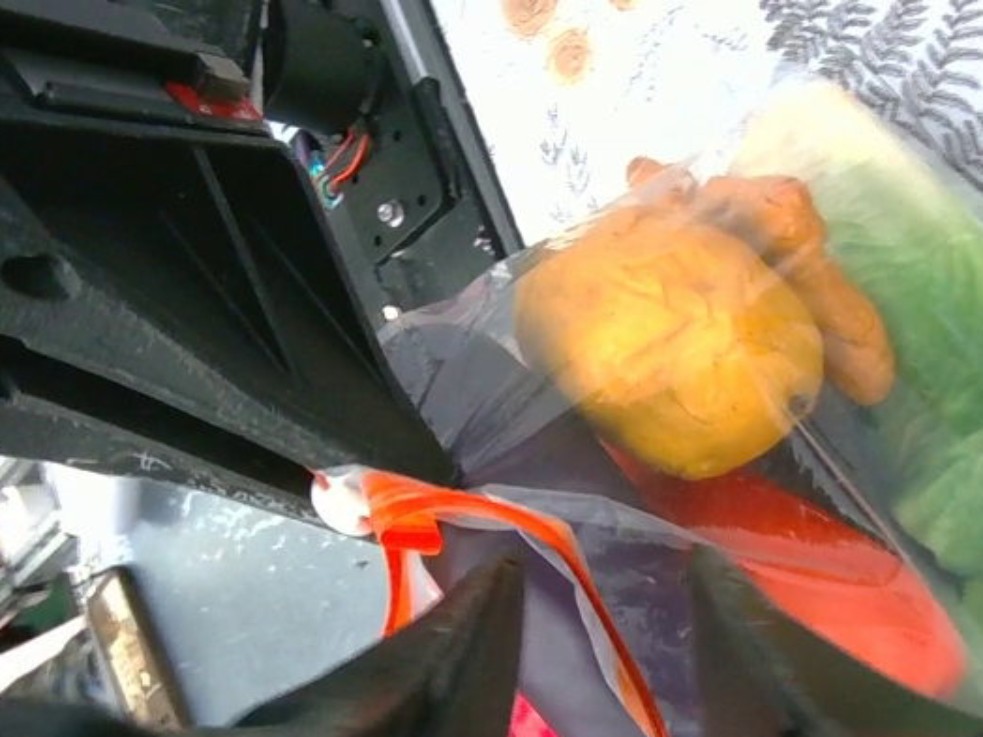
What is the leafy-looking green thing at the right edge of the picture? A green and pale vegetable, like lettuce or cabbage
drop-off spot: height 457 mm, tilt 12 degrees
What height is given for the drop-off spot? 457 mm
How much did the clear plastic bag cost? The photo doesn't show what the bag cost, so I can't tell.
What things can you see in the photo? Toy-like vegetables, clear plastic bag, orange ribbon, black robot parts, wires, patterned fabric or paper
Is the width of the yellow-orange pepper at pixel (672, 345) above 12 cm? no
